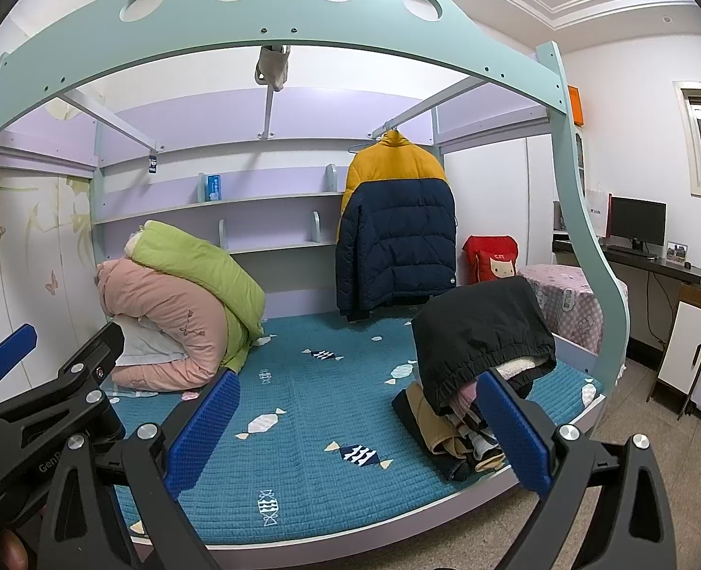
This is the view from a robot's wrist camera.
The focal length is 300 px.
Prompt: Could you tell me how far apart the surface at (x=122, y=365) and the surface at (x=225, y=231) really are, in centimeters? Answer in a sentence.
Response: The real-world distance between the surface at (x=122, y=365) and the surface at (x=225, y=231) is approximately 80.5 cm.

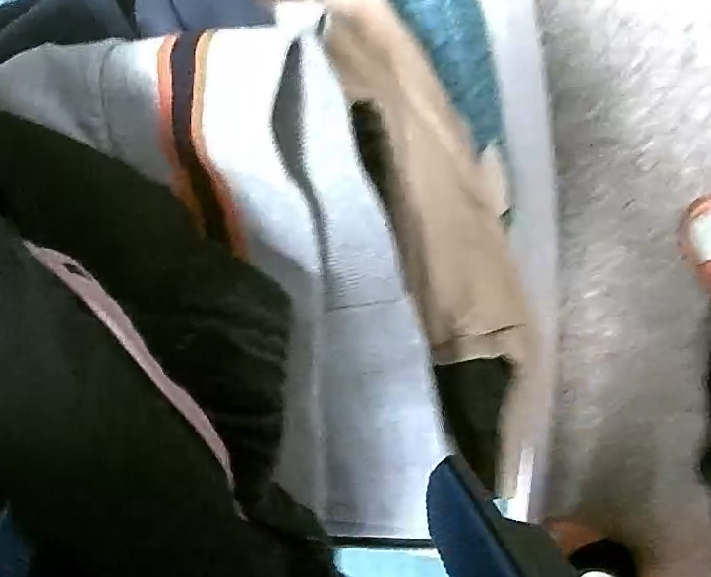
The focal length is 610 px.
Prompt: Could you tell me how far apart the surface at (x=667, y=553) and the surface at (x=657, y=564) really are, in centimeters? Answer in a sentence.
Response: The real-world distance between the surface at (x=667, y=553) and the surface at (x=657, y=564) is approximately 2.9 cm.

